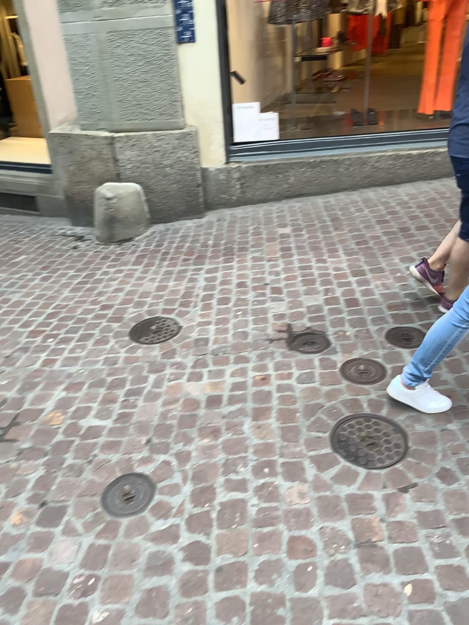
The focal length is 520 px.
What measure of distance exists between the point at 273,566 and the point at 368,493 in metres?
0.43

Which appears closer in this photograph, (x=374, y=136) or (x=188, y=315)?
(x=188, y=315)

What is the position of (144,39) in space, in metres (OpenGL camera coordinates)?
(-0.65, 1.94, -3.79)

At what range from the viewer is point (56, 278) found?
3752mm

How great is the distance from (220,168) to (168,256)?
1.02 m

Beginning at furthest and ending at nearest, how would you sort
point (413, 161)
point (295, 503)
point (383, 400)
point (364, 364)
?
point (413, 161)
point (364, 364)
point (383, 400)
point (295, 503)

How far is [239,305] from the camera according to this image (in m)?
3.08

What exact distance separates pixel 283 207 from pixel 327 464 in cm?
279

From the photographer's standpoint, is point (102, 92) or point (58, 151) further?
point (58, 151)

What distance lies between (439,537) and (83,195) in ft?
12.8

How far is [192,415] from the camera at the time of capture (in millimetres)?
2301

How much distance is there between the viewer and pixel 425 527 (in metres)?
1.68

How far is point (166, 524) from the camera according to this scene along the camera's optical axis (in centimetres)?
181

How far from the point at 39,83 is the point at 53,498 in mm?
3691

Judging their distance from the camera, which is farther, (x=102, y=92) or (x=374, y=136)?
(x=374, y=136)

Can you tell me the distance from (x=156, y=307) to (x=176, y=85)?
188cm

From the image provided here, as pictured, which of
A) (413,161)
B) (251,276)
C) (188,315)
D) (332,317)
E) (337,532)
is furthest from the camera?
(413,161)

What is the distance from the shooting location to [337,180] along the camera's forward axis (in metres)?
4.44

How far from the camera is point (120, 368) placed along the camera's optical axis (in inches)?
106

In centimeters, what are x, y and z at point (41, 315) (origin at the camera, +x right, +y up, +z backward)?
(-122, -6, -330)

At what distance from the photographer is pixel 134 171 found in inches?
167

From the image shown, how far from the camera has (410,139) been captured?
173 inches

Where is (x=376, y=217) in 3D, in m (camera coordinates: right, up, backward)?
(1.09, 0.67, -3.96)
